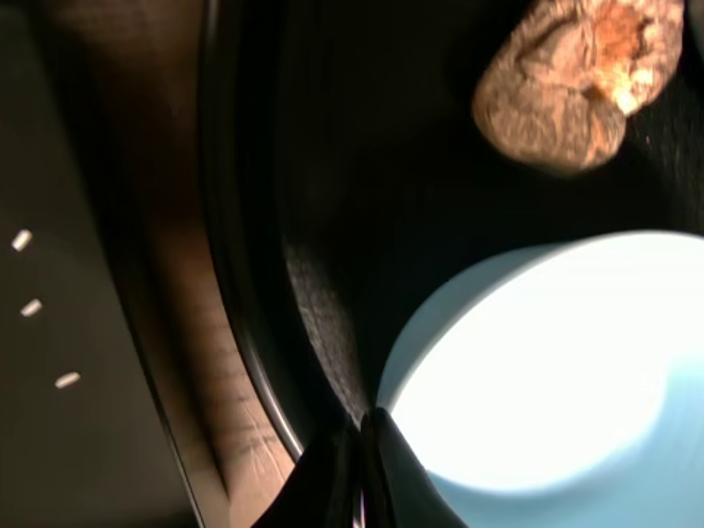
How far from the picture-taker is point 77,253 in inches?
5.18

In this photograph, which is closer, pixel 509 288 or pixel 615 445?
pixel 509 288

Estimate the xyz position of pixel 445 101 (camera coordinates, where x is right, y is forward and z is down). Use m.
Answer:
(0.026, 0.135, -0.046)

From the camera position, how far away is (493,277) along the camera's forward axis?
13.6 cm

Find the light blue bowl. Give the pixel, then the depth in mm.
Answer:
(590, 383), 154 mm

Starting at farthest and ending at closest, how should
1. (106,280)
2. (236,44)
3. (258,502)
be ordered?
(258,502), (106,280), (236,44)

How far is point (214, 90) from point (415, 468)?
9.4 centimetres

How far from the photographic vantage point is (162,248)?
13.6 centimetres

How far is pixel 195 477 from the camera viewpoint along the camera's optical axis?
150 mm

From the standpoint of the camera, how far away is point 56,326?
135mm

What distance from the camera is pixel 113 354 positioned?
0.455 feet

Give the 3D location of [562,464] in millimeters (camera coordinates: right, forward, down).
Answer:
(72, 161, 68)

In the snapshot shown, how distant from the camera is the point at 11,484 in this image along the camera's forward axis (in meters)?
0.14

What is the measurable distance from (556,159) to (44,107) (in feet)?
0.43

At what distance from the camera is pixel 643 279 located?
0.14 metres

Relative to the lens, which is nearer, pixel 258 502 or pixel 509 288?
pixel 509 288

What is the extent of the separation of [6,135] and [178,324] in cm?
6.6

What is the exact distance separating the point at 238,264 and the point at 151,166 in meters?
0.04
